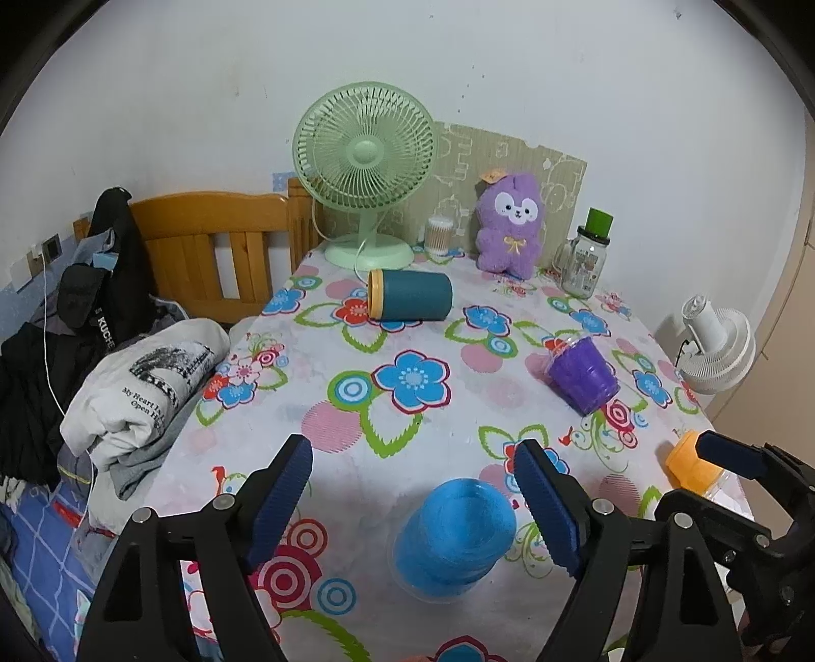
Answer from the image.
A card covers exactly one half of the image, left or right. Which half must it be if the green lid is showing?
left
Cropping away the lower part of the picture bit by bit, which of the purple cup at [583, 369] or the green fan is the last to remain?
the green fan
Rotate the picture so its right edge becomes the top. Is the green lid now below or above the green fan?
above
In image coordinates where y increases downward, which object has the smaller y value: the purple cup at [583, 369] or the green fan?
the green fan
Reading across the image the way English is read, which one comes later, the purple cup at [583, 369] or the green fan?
the purple cup
